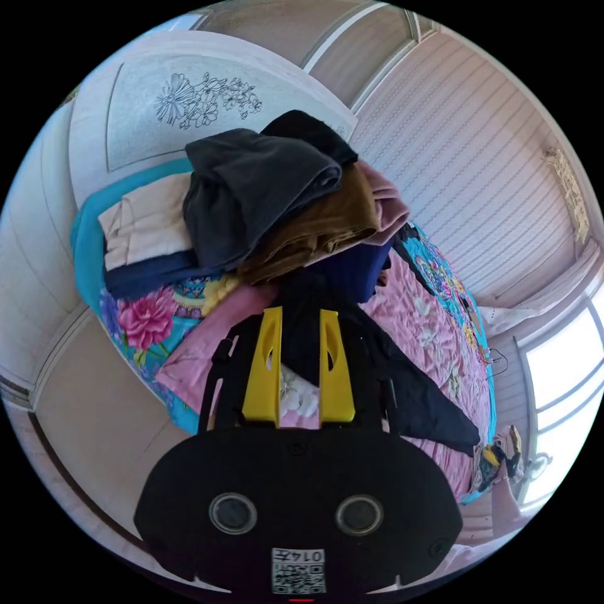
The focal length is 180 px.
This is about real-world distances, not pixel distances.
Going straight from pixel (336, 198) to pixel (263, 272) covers 15.2 cm.
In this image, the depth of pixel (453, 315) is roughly 85.5 cm.
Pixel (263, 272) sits 27.2 cm from the camera.
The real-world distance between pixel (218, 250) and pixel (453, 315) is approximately 121.8 cm.
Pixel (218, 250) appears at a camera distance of 23.2 cm.
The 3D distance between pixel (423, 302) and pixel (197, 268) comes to 78.6 cm.
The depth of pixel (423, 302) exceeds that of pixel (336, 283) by 34.7 cm.
